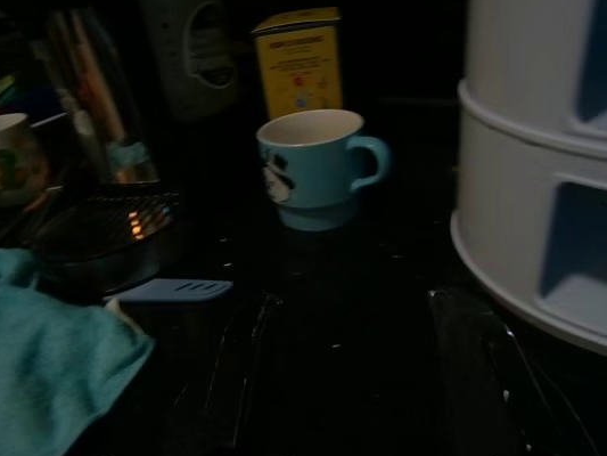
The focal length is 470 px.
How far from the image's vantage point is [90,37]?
1.182 ft

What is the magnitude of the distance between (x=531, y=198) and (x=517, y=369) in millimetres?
176

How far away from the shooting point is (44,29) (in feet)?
1.195

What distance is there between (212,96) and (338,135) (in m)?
0.121

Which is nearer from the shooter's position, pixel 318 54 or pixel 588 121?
pixel 588 121

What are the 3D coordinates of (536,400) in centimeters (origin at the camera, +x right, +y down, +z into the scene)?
(3.5, 2.6, 6.8)

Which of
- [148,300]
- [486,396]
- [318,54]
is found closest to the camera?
[486,396]

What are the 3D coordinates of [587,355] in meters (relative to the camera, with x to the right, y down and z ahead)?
(0.149, 0.067, 0.237)

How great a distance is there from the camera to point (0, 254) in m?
0.375

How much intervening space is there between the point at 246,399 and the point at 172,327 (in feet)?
0.834

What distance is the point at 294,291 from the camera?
321 mm

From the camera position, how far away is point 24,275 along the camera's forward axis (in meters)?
0.364

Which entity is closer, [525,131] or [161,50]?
[525,131]

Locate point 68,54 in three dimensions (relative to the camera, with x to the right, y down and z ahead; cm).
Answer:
(-18.6, -13.8, 37.2)

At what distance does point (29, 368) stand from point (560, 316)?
0.970 ft

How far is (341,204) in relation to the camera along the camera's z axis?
0.377m

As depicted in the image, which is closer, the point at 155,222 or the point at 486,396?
the point at 486,396

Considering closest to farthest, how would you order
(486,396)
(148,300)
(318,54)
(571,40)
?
(486,396), (571,40), (148,300), (318,54)

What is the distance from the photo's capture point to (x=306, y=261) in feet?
1.143

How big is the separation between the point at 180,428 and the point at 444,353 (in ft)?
0.171

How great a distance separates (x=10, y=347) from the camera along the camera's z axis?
272 mm

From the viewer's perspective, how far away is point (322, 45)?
0.397 m

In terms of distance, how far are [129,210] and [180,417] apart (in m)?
0.362
